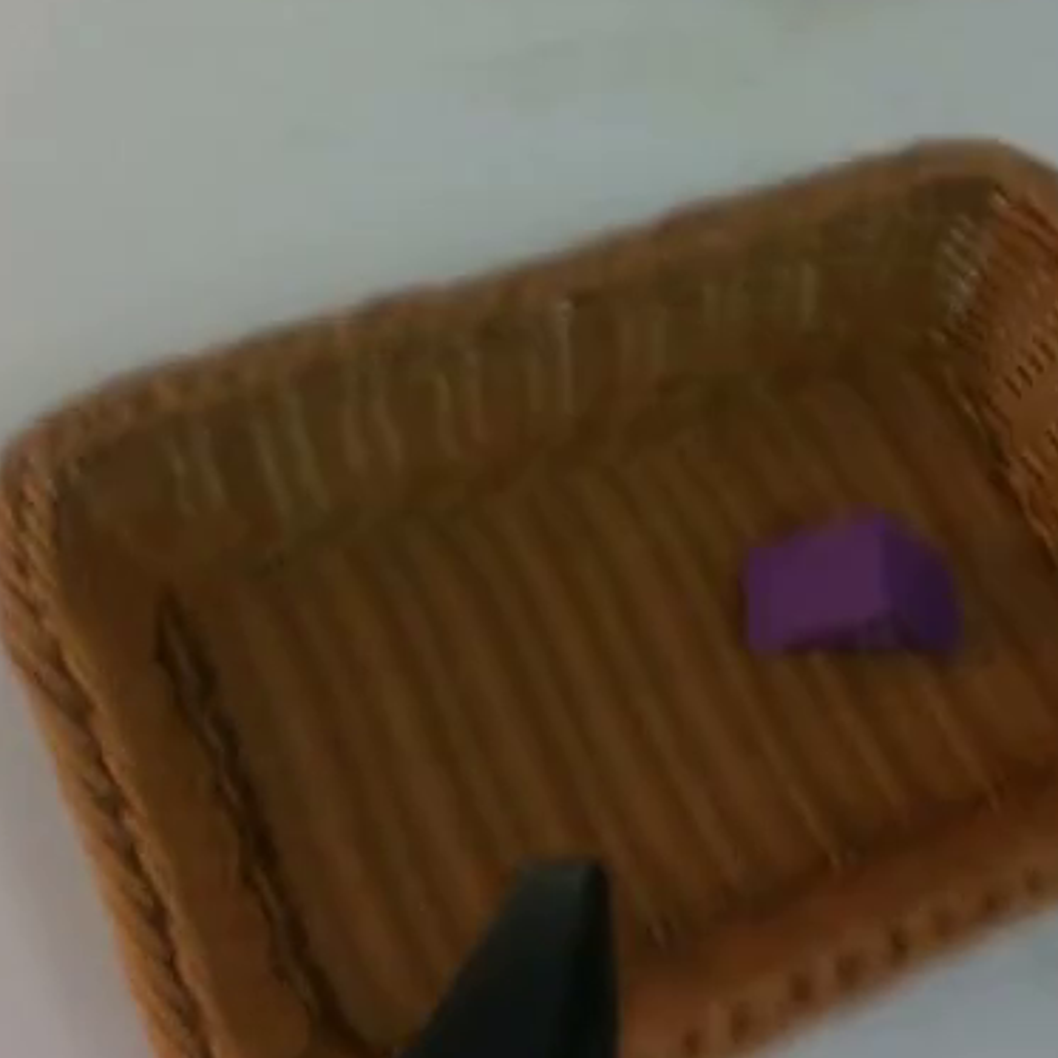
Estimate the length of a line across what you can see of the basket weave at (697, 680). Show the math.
Physical size ~ 19.7 cm
Endpoints: (544, 264), (819, 1009)
Apparent size = sqrt((819 - 544)**2 + (1009 - 264)**2) = 794 px
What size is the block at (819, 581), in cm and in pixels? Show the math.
Physical size ~ 5.9 cm
Endpoints: (744, 581), (951, 581)
Apparent size = 951 - 744 = 207 px
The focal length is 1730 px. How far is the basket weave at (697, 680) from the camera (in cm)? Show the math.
Depth = focal length * physical size / apparent size = 1730 * 19.7 / 794 = 42.9 cm
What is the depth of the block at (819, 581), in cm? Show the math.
Depth = focal length * physical size / apparent size = 1730 * 5.9 / 207 = 49.3 cm
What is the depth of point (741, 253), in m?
0.475
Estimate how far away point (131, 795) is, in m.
0.376
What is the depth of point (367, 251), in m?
0.532
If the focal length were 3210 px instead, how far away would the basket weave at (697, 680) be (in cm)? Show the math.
Depth = focal length * physical size / apparent size = 3210 * 19.7 / 794 = 79.6 cm
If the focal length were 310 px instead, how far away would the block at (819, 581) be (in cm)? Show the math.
Depth = focal length * physical size / apparent size = 310 * 5.9 / 207 = 8.8 cm
